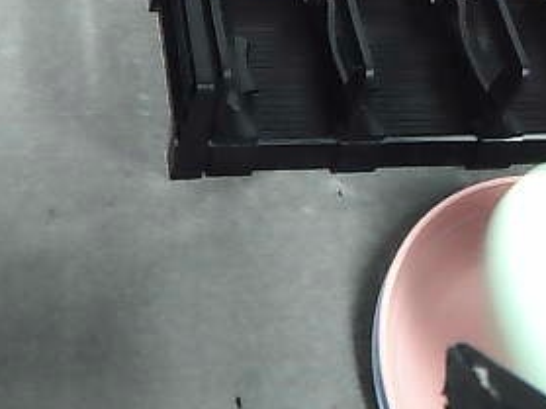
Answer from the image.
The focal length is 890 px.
Question: Compute the depth of the pink plate seen at (435, 302) in camera coordinates.
Answer: 42.1 cm

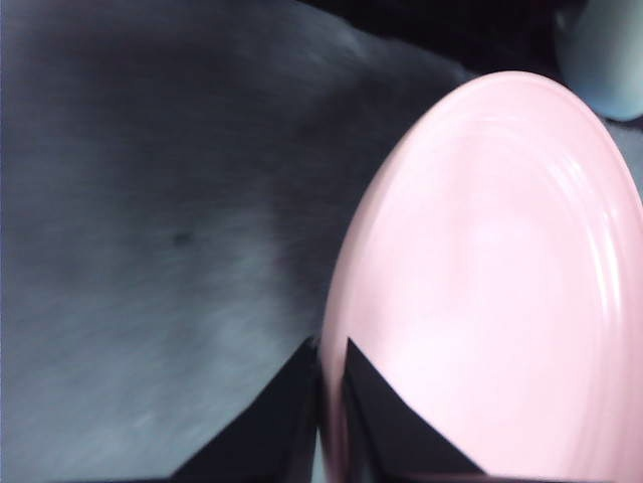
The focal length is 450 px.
Question: Compute the depth of the pink plate seen at (502, 283) in camera coordinates.
Answer: 19.5 cm

